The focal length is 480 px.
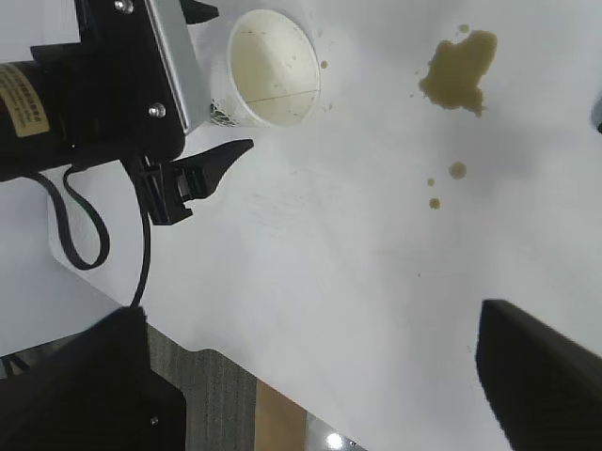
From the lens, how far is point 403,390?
14.07 inches

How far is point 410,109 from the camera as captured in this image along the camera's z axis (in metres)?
0.332

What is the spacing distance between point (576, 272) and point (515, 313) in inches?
7.92

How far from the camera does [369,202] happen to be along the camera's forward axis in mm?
363

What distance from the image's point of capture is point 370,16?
13.50 inches

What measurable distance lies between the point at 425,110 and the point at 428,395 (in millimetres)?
200

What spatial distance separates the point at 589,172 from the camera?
26.8 cm

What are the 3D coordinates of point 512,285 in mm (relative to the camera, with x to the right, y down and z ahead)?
(129, 44, 302)

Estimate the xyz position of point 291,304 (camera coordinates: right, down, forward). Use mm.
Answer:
(-11, 79, 421)

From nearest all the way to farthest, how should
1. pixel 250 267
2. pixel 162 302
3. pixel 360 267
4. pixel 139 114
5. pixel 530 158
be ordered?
pixel 139 114 → pixel 530 158 → pixel 360 267 → pixel 250 267 → pixel 162 302

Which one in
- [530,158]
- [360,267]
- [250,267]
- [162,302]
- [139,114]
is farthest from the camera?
[162,302]

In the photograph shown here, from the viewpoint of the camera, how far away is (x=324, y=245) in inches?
15.50

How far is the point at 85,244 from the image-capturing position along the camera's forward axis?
0.664 meters

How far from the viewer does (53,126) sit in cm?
21.2

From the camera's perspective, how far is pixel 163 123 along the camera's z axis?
224 millimetres

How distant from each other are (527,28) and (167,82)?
0.669 ft

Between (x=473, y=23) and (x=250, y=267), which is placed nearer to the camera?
(x=473, y=23)

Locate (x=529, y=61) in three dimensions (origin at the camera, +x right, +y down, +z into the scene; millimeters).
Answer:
(129, -88, 280)

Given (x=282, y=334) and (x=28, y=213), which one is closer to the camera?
(x=282, y=334)

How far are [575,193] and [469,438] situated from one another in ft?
0.582

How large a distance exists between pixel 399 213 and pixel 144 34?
21.0 centimetres

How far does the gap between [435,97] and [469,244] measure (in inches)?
3.92

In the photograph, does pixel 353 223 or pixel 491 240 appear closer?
pixel 491 240
